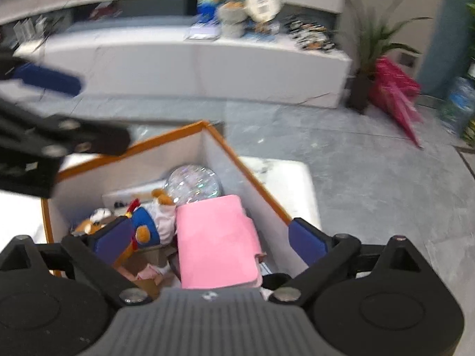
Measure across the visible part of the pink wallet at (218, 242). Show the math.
Actual span ~ 7.9 cm
Edge pixels: (178, 245), (259, 239)
Span in the image = sqrt((259 - 178)**2 + (245 - 239)**2) = 81 px
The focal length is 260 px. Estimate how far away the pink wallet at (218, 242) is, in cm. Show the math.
Depth = focal length * actual span / span in the image = 260 * 7.9 / 81 = 25.4 cm
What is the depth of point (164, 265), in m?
0.26
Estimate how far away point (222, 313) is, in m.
0.05
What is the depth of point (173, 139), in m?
0.32
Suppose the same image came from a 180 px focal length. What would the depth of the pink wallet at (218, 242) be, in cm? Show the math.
Depth = focal length * actual span / span in the image = 180 * 7.9 / 81 = 17.6 cm
